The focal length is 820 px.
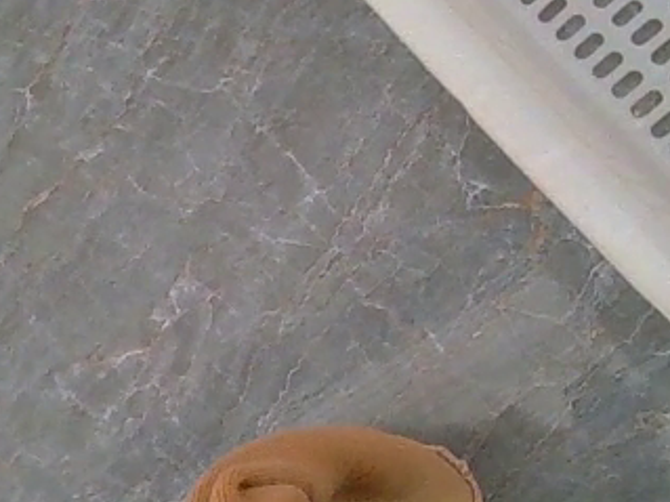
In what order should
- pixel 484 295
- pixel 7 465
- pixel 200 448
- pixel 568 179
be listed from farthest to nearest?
pixel 7 465
pixel 200 448
pixel 484 295
pixel 568 179

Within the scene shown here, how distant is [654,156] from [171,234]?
18.3 cm

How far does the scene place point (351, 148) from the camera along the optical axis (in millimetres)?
320

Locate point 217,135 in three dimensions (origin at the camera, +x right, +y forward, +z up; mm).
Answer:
(-49, 339, 47)

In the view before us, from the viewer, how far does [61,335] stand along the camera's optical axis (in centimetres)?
34.6

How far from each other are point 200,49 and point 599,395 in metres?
0.209

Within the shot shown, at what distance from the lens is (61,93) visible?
36.8 cm

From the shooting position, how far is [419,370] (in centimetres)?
29.7

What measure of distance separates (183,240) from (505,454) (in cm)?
15.1

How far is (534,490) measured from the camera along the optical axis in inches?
10.94

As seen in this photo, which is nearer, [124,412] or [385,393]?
[385,393]

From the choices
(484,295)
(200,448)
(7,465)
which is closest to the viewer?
(484,295)

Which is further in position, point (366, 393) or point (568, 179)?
point (366, 393)

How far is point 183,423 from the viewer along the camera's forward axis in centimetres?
32.1

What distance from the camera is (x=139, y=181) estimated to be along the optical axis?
1.138 ft

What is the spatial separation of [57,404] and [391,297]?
15.2 centimetres

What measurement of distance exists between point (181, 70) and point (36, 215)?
0.092 meters

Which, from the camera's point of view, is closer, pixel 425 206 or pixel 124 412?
pixel 425 206

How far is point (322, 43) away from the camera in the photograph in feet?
1.088

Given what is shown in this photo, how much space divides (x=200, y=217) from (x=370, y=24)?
0.101 metres

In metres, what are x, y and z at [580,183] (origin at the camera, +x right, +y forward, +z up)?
(0.054, 0.186, 0.014)

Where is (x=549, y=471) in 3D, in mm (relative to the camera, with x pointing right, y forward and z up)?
(72, 278, -74)

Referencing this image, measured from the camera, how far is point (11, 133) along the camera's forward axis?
37.4cm
